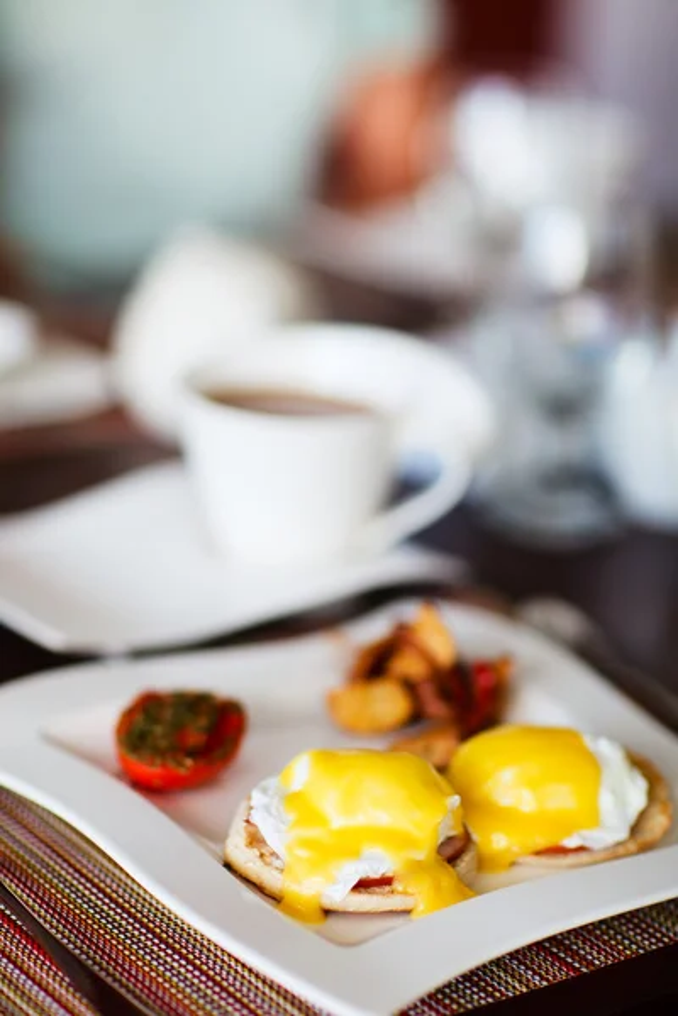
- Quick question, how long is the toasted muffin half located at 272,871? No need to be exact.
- 84 mm
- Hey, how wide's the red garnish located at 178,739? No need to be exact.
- 49 mm
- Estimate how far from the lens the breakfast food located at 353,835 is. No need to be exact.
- 629 mm
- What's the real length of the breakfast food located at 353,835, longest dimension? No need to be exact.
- 82 mm
